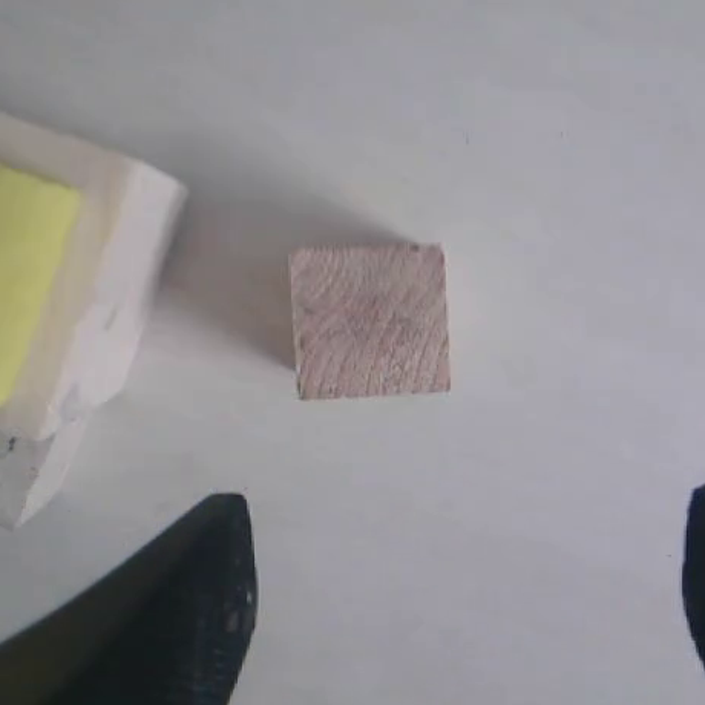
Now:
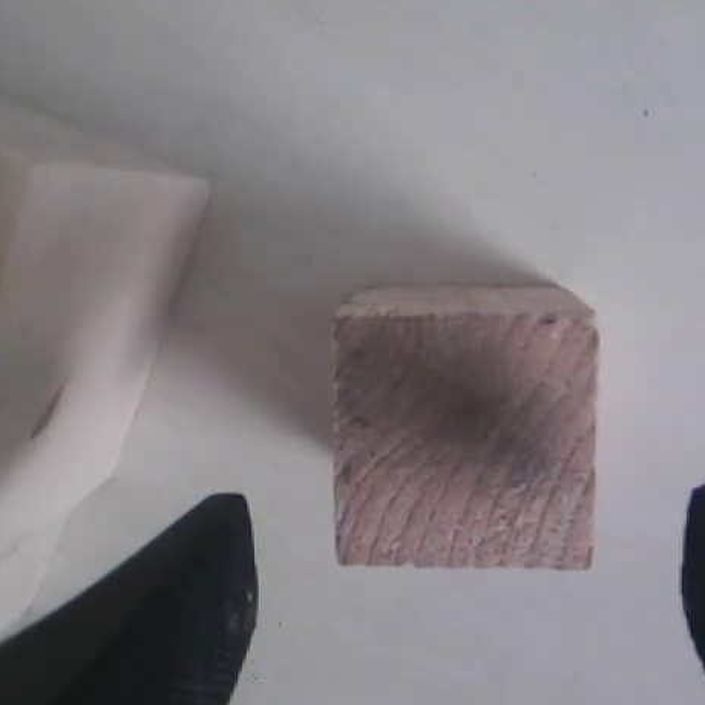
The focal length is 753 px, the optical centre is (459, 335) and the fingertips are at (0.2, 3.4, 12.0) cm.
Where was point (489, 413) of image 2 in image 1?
[385, 303]
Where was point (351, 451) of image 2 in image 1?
[304, 329]
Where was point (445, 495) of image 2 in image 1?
[362, 353]
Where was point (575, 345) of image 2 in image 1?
[431, 262]
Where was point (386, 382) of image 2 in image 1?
[323, 287]
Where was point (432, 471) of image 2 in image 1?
[353, 339]
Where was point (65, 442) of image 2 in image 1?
[110, 347]
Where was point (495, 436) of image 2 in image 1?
[389, 316]
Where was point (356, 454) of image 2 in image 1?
[307, 331]
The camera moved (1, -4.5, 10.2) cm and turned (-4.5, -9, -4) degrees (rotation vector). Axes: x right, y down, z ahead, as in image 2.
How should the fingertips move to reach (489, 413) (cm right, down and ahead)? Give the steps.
In image 1: (385, 303)
Lens distortion: small
Corrected for the turn = (385, 303) rotated by (4.5, 9, 4) degrees = (508, 243)
Parallax in y = 243 - 413 = -170 px
Pixels from centre = 243 - 335 = -92 px
Depth = (focal length × move down - pixels from centre × move ahead) / parallax = (753 × (-4.5) - (-92) × 10.2) / (-170) = (-3388.5 - (-938.4)) / (-170) = -2450.1 / (-170) = 14.4 cm
Right of the camera = (x - centre x) × depth / focal length = (489 - 459) × 14.4 / 753 = 0.6 cm
Down from the camera = (y - centre y) × depth / focal length = (413 - 335) × 14.4 / 753 = 1.5 cm
Offset = (right, down, depth) - fingertips = (0.6, 1.5, 14.4) - (0.2, 3.4, 12.0) = (0.4, -1.9, 2.4) cm
Between the fingers? no
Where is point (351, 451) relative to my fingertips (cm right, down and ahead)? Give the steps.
In image 1: (304, 329)
Lens distortion: small
Corrected for the turn = (304, 329) rotated by (4.5, 9, 4) degrees = (427, 264)
Parallax in y = 264 - 451 = -187 px
Pixels from centre = 264 - 335 = -71 px
Depth = (focal length × move down - pixels from centre × move ahead) / parallax = (753 × (-4.5) - (-71) × 10.2) / (-187) = (-3388.5 - (-724.2)) / (-187) = -2664.3 / (-187) = 14.2 cm
Right of the camera = (x - centre x) × depth / focal length = (351 - 459) × 14.2 / 753 = -2.0 cm
Down from the camera = (y - centre y) × depth / focal length = (451 - 335) × 14.2 / 753 = 2.2 cm
Offset = (right, down, depth) - fingertips = (-2.0, 2.2, 14.2) - (0.2, 3.4, 12.0) = (-2.2, -1.2, 2.2) cm
Between the fingers? no
